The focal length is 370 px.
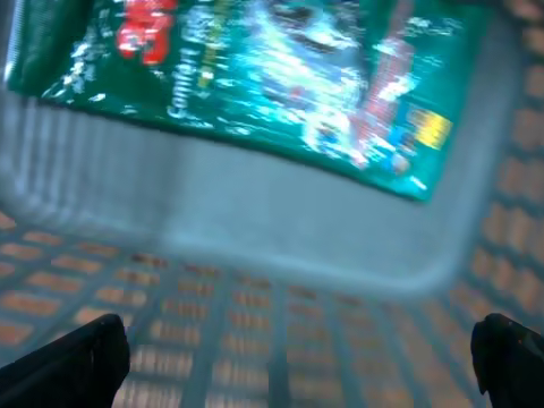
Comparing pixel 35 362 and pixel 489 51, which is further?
pixel 489 51

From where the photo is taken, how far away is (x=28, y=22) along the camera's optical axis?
0.256 m

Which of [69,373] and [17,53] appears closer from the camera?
[69,373]

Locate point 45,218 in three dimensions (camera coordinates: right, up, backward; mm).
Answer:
(-155, -10, -267)

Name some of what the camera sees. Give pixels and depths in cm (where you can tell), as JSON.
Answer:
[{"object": "green printed bag", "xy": [248, 78], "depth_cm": 26.4}, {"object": "grey mesh basket", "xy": [283, 245]}]

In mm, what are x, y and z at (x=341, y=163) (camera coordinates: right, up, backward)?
(52, 30, -270)

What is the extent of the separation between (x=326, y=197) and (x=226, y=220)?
0.257 feet

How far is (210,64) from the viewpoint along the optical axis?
0.861ft

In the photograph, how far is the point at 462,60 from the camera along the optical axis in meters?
0.261

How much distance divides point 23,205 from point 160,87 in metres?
0.124

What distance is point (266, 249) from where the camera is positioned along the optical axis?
280 mm

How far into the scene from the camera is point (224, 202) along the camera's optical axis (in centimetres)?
28.0

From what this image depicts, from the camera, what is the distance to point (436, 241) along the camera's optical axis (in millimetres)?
282

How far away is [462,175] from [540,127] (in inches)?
2.53

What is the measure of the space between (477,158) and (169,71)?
23.6 centimetres

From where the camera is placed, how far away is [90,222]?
273 mm

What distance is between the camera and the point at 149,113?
0.264 meters

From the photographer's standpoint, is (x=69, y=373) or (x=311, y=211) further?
(x=311, y=211)
